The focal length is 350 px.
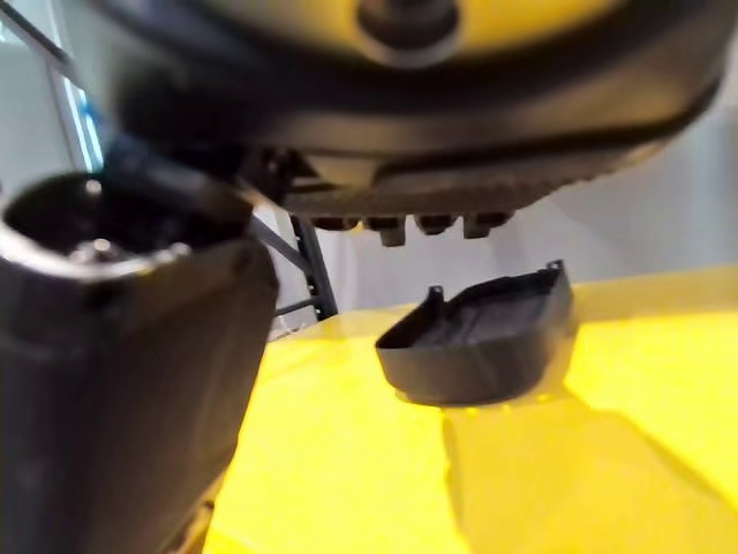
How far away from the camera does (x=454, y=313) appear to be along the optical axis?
0.340 metres

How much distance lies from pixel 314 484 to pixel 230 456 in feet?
0.466

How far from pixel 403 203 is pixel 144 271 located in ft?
0.158

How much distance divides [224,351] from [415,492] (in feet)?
0.480

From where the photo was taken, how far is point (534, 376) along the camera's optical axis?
19.9 cm

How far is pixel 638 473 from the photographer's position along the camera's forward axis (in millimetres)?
151

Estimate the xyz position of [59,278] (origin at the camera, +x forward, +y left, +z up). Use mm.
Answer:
(44, 40, 1)

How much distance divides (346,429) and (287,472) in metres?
0.047

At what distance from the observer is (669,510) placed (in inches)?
5.11

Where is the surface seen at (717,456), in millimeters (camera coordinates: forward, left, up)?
(147, -147, -74)

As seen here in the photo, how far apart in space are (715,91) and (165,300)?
3.88 inches

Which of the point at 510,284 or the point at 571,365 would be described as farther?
the point at 510,284

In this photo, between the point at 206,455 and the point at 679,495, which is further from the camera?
the point at 679,495

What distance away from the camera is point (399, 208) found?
0.077 meters

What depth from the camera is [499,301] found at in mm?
342

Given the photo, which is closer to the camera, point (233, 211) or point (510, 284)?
point (233, 211)

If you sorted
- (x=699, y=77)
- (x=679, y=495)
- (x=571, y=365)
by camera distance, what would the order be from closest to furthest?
(x=699, y=77) → (x=679, y=495) → (x=571, y=365)

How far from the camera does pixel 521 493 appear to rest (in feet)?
0.511

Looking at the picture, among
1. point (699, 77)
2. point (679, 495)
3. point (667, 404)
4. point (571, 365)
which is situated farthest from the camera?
point (571, 365)

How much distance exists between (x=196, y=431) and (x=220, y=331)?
18 mm

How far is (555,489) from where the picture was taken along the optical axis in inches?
6.04

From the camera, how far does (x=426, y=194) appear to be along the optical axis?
7.1 cm

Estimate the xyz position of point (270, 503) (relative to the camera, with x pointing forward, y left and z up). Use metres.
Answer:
(0.188, 0.056, -0.118)
